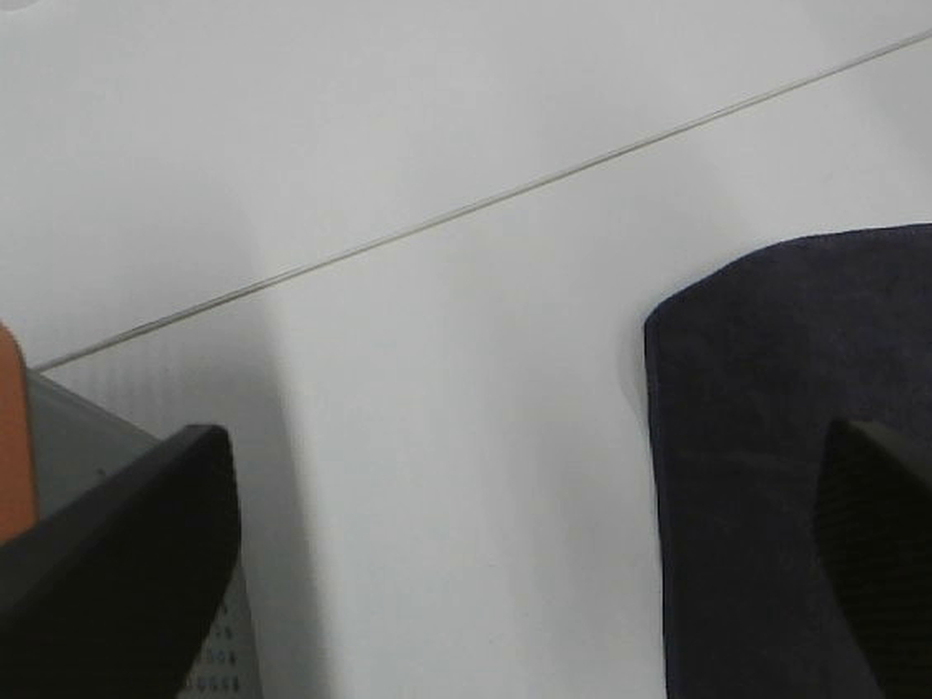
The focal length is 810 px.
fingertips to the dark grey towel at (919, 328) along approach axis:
251 mm
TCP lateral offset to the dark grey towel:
right: 191 mm
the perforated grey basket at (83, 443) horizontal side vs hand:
left
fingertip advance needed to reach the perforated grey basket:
152 mm
